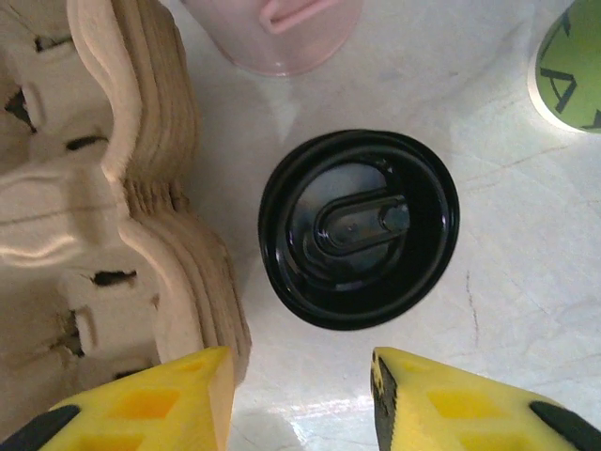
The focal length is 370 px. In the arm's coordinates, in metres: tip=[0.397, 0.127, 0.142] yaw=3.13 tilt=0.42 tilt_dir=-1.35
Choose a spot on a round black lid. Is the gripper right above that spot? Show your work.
Round black lid: pixel (358, 227)
Going straight down, the gripper lands at: (318, 295)
Offset right in the picture ≈ 0.019 m
Offset up in the picture ≈ 0.029 m
Picture right, in the arm's axes = (cos(yaw), sin(yaw)) = (cos(3.13), sin(3.13)) = (-1.000, 0.012)
Picture up, in the arm's axes = (-sin(yaw), cos(yaw)) = (-0.012, -1.000)
Move = offset right * picture right + offset up * picture up = 0.019 * (-1.000, 0.012) + 0.029 * (-0.012, -1.000) = (-0.019, -0.029) m
Target = tip + move = (0.397, 0.127) + (-0.019, -0.029) = (0.378, 0.098) m
Length of the move = sqrt((-0.019)^2 + (-0.029)^2) = 0.035 m
Lined up (within 0.02 m)? 0.035 >= 0.02, so no
